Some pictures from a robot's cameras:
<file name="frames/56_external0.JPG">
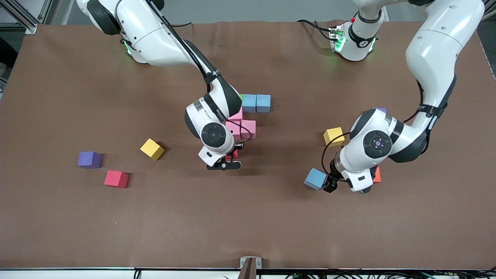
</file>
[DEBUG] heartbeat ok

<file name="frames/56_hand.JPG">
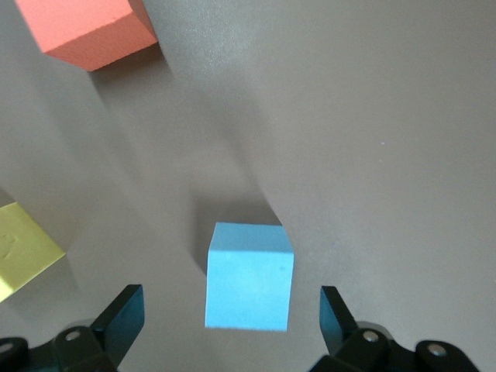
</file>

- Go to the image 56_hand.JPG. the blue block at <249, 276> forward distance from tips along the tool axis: 4.7 centimeters
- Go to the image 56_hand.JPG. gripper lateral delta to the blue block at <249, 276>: 1.0 centimeters right
